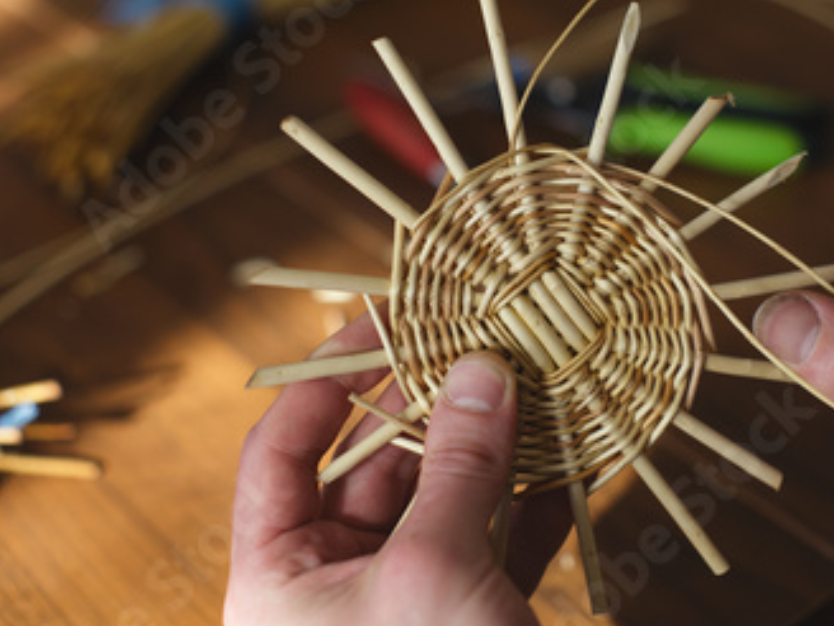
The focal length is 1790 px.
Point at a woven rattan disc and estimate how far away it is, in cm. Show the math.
Pixel: (555, 306)
Opposite edges: (451, 189), (662, 431)
Size in pixels = sqrt((662 - 451)^2 + (431 - 189)^2) = 321 px
Real size ≈ 11.2 cm
Distance = focal length * real size / size in pixels = 1790 * 11.2 / 321 = 62.5 cm
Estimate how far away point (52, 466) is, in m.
0.707
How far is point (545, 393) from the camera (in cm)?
62.5
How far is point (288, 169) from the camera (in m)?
0.827
